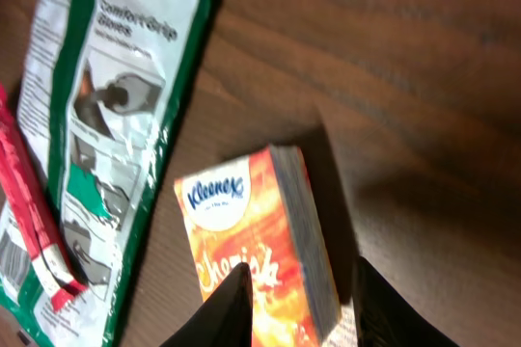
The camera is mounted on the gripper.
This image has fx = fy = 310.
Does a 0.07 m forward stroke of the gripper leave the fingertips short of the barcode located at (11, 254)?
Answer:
Yes.
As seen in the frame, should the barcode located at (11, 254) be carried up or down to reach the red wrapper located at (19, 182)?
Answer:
Up.
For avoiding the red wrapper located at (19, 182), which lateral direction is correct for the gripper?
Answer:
Right.
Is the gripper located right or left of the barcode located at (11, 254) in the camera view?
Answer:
Right.
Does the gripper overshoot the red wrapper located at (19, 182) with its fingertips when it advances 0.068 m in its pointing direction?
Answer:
No.
